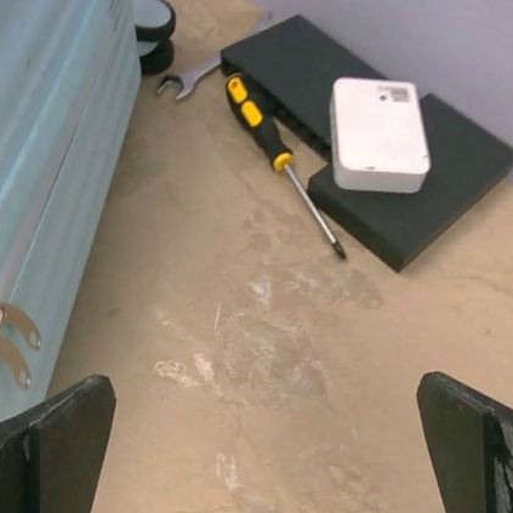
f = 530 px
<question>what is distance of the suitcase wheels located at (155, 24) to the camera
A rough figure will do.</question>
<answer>Approximately 47 cm.</answer>
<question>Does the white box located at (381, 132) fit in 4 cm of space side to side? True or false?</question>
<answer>false</answer>
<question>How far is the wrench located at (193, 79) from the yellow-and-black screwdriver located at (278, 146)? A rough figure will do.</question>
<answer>approx 12 cm</answer>
